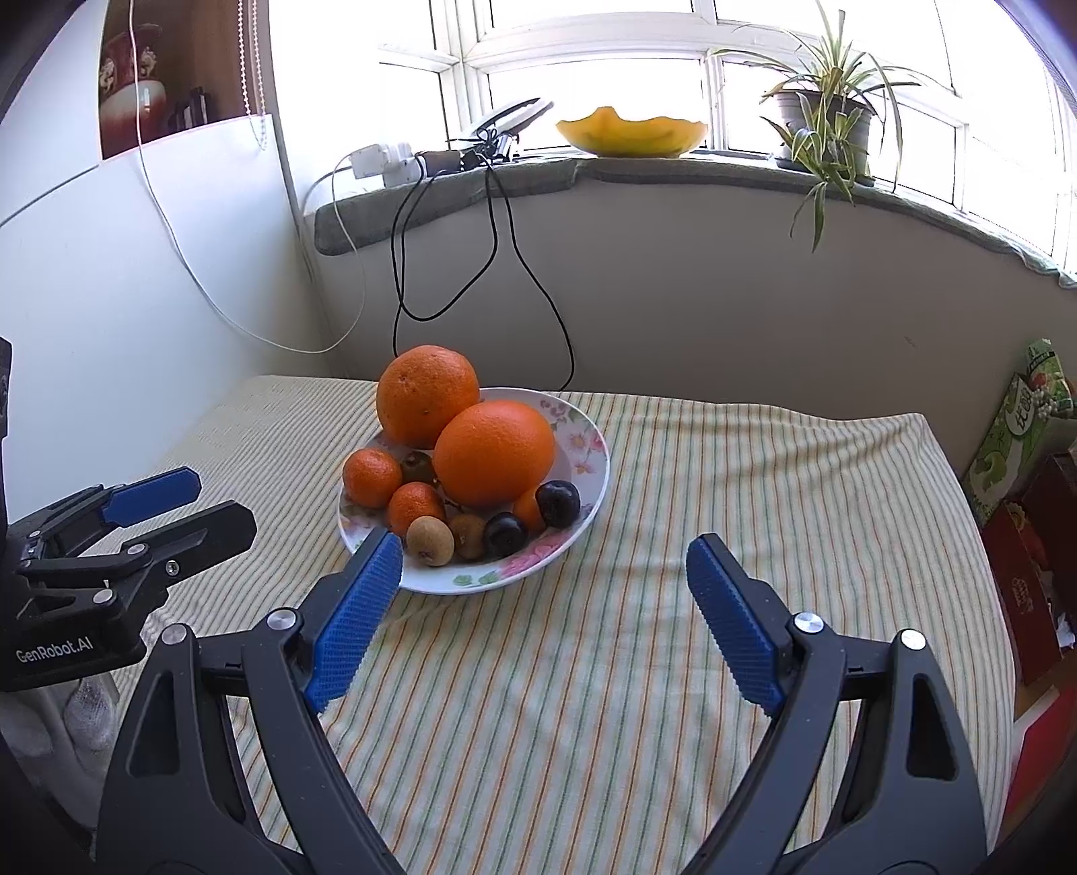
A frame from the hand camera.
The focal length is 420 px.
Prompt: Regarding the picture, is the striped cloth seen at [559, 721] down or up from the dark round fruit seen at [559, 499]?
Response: Down.

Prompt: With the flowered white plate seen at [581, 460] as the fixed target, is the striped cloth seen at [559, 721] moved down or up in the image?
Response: Up.

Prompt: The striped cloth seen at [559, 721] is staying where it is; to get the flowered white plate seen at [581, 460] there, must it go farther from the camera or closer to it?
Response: Closer.

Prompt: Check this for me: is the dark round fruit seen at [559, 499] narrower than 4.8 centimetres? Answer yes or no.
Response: Yes.

